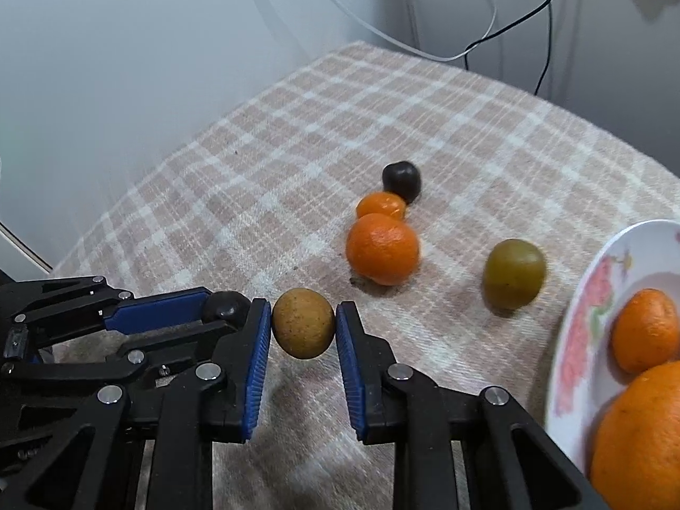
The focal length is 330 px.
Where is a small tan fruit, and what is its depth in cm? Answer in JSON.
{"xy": [303, 322], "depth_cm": 11.6}
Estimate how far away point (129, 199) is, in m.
0.290
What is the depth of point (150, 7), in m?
0.233
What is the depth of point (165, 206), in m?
0.260
